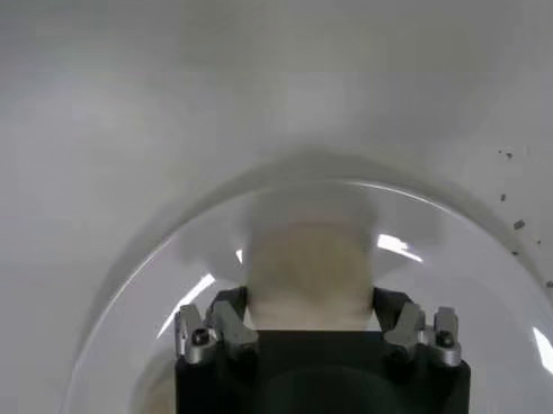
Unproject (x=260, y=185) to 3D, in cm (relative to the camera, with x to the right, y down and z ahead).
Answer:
(-1.0, -1.5, 25.3)

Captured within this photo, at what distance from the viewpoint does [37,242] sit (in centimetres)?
24.9

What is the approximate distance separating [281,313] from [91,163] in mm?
161

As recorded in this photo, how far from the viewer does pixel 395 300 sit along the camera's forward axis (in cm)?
19.9

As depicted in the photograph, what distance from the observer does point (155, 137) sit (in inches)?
10.06

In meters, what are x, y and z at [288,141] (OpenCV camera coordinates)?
(0.009, -0.045, 0.256)

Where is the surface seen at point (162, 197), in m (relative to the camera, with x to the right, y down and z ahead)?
(-0.076, -0.006, 0.252)

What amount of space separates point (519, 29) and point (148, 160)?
0.28 m

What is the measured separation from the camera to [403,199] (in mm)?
234

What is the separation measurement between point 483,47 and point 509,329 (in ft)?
0.66

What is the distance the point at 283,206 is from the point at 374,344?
0.355 feet

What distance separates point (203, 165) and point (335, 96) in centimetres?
10.4

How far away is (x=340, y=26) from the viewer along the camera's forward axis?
0.861 feet

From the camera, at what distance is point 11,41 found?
262 millimetres

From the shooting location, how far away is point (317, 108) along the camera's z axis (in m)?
0.26

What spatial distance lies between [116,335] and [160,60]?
7.26 inches

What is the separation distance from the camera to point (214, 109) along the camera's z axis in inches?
10.12

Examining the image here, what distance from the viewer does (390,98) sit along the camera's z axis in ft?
0.85
